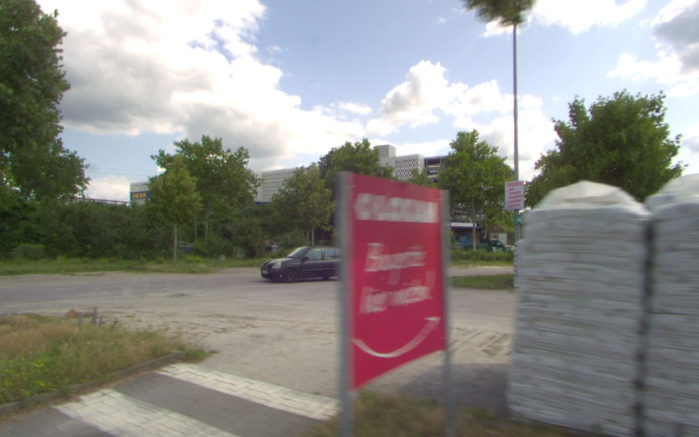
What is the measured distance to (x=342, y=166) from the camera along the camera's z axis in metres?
41.1

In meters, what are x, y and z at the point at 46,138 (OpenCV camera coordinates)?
(-4.84, -1.23, 6.86)

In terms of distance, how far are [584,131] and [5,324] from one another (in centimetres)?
1721

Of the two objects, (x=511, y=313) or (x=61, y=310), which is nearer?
(x=61, y=310)

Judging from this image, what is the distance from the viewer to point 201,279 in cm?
1716

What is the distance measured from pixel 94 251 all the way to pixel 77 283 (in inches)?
573

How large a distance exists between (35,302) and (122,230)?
790 inches

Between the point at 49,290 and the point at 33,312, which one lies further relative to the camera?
the point at 49,290

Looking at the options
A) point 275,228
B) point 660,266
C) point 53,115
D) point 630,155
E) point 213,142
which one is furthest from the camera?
point 275,228

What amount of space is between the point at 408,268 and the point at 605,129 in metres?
15.7

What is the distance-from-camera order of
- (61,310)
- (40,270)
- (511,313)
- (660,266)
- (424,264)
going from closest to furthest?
1. (424,264)
2. (660,266)
3. (61,310)
4. (511,313)
5. (40,270)

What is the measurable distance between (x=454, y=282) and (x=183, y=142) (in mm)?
36903

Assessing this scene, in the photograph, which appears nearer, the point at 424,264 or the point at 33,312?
the point at 424,264

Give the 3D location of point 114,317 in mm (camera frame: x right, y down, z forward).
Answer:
(-4301, 1754, 7769)

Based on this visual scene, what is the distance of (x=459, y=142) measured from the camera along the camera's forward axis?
49.2 meters

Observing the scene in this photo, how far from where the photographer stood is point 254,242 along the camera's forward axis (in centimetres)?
3124

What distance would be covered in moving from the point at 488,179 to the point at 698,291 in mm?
47715

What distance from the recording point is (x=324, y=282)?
17.1 meters

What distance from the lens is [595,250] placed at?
2898mm

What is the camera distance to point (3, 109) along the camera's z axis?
19.3 feet

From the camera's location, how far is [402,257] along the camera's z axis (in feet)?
7.63

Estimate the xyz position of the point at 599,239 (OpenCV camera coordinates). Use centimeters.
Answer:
(171, 14, 289)

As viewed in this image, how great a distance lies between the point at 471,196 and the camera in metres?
46.1
